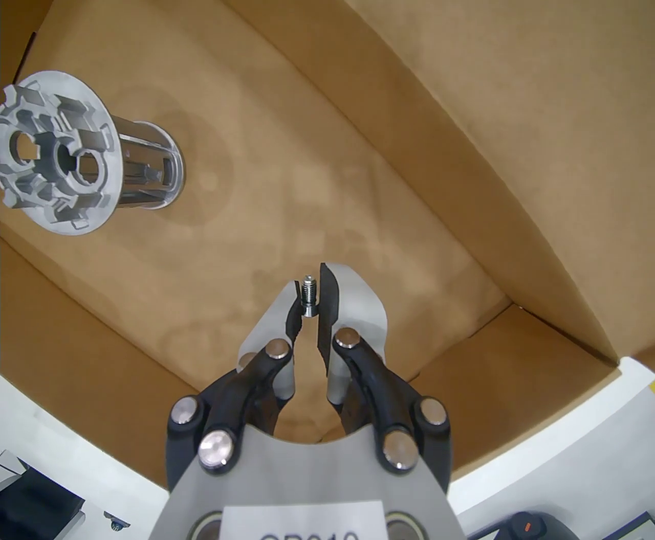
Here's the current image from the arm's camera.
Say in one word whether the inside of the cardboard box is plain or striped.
Plain
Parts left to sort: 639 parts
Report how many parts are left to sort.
639 parts
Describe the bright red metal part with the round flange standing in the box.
The metal part with the round flange is silver, not red.
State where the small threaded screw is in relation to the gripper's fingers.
Between the gripper's fingertips
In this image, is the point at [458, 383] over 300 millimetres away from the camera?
Nope
